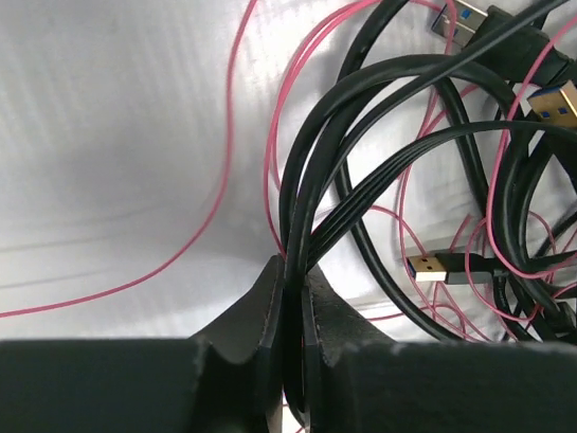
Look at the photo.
Between the point at <257, 6> and the point at <180, 270>, the nearer to the camera turns out to be the point at <257, 6>.
The z-distance from the camera to the point at <165, 98> is 122 mm.
Along the camera's viewing axis, the point at <563, 152> is 140 mm out.
A straight line from the point at <165, 98> to the point at <563, 152> would be 133 mm long.
Out of the point at <471, 206> and the point at <563, 107>, the one further from the camera is the point at <471, 206>.
The camera is separated from the point at <506, 234> by 148 mm.
Measured in 3D, the distance from the point at <471, 206> to the point at <180, 270> is 114 mm.
